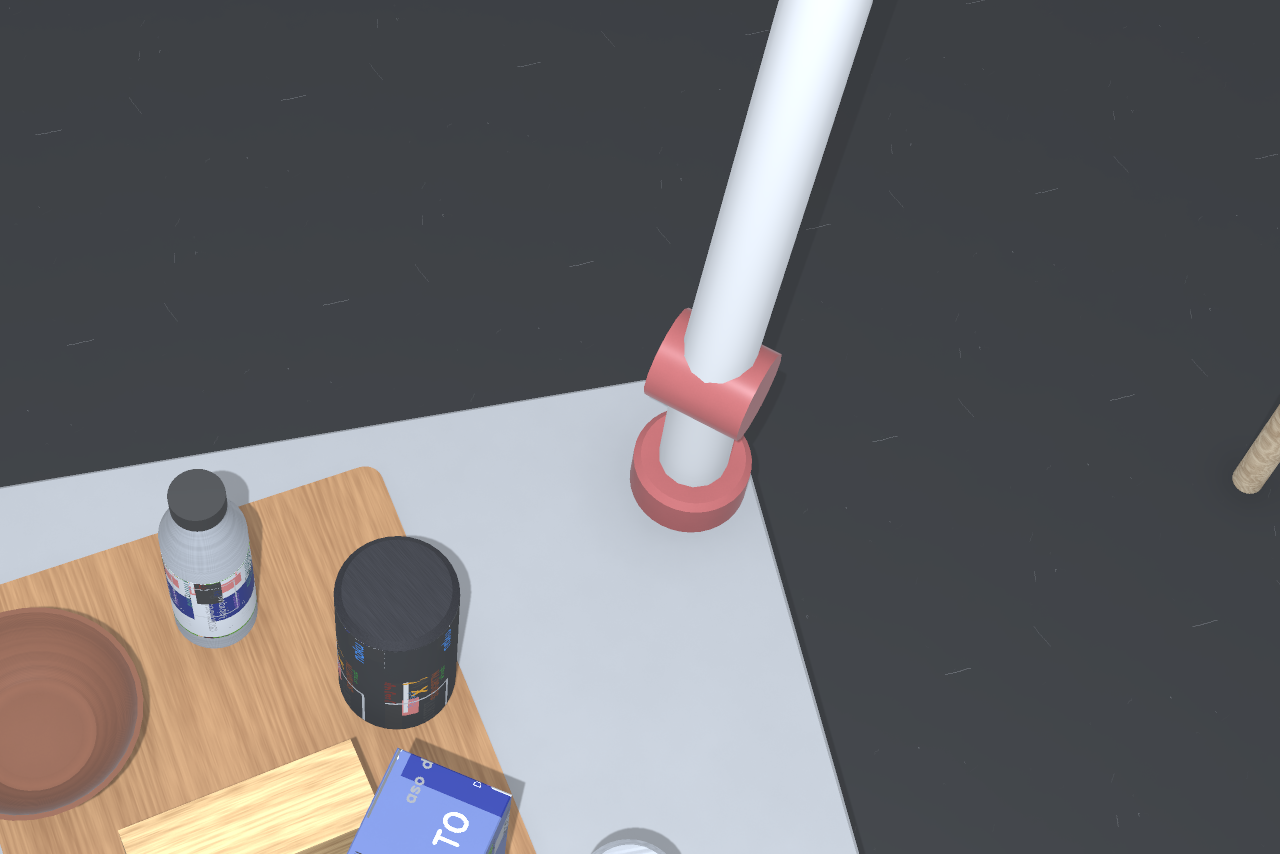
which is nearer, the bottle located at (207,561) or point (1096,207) the bottle located at (207,561)
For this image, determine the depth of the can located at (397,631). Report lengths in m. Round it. about 1.3 m
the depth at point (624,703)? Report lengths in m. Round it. about 1.4 m
